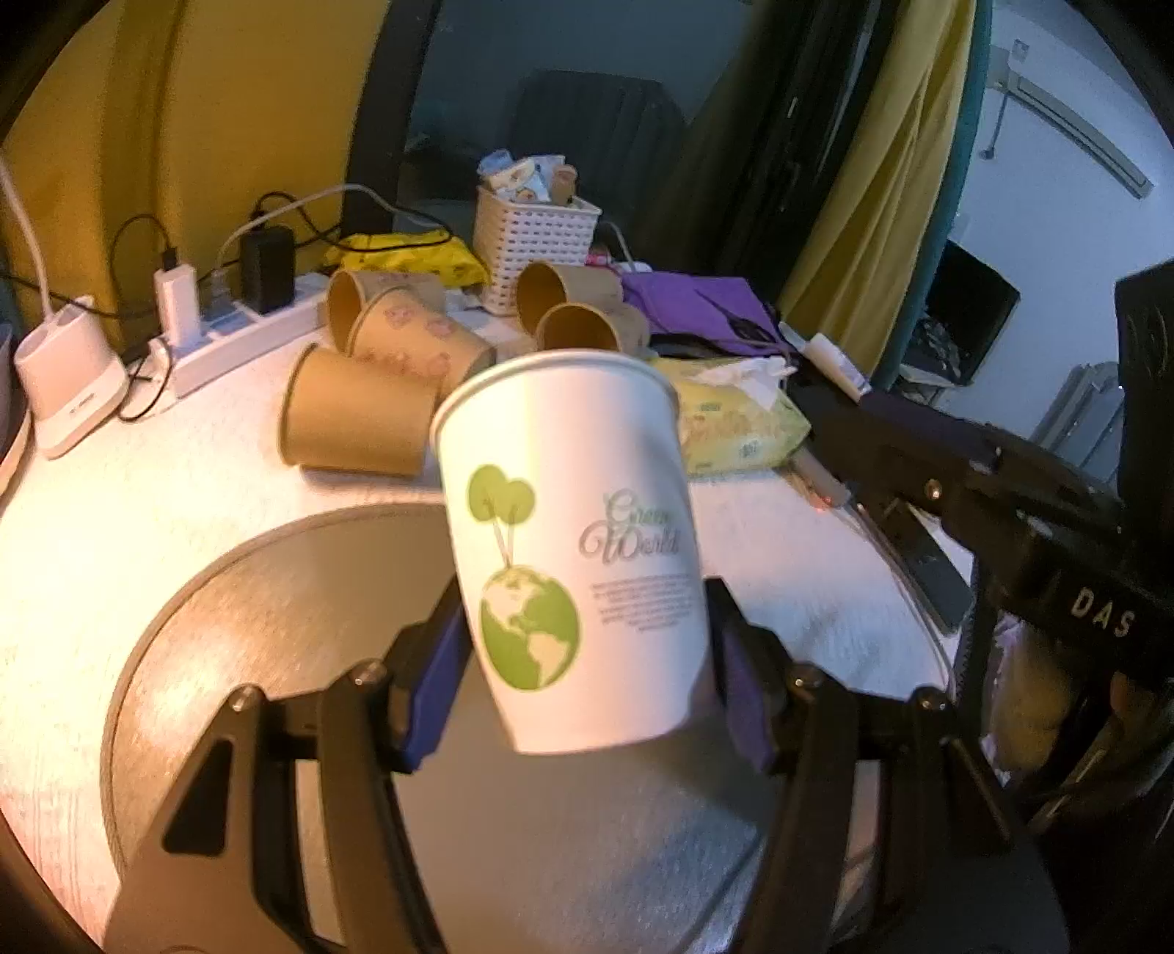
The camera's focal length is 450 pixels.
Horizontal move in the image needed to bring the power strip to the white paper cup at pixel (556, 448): right.
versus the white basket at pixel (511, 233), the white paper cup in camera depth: closer
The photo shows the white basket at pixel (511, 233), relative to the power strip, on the right.
